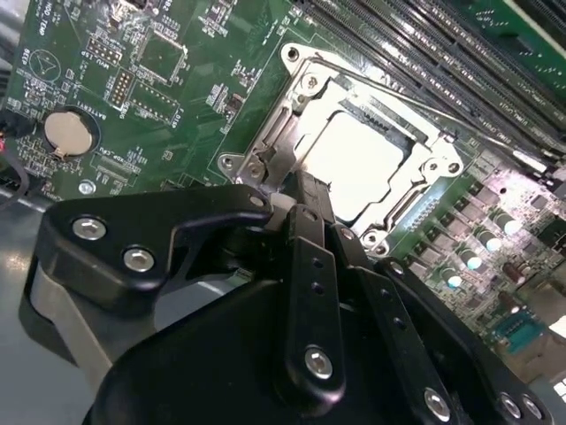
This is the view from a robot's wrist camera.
distance from the coin battery at 69,131 to the cpu at 358,163 (centimeters)? Just the number.
13.0
Which lies at a shorter distance from the camera: the surface at 42,39 or the surface at 41,173?
surface at 42,39
How far is the surface at 438,105 from the surface at 105,277 (centimeters)? Just the number.
15.1
Work out how far the coin battery at 69,131 is from the camera's viewpoint. Give it in centimeters. Just the number.
15.3
